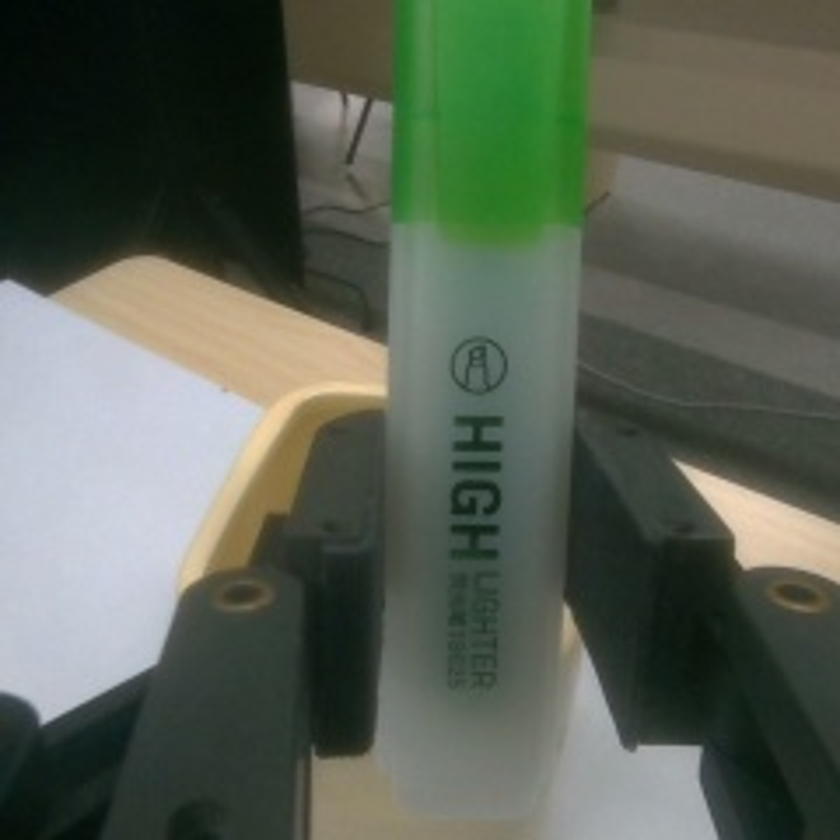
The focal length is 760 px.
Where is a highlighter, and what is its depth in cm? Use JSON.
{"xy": [491, 54], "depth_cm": 8.2}
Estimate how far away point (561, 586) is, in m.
0.10
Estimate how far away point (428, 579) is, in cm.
9.2
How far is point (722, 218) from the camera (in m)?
2.02
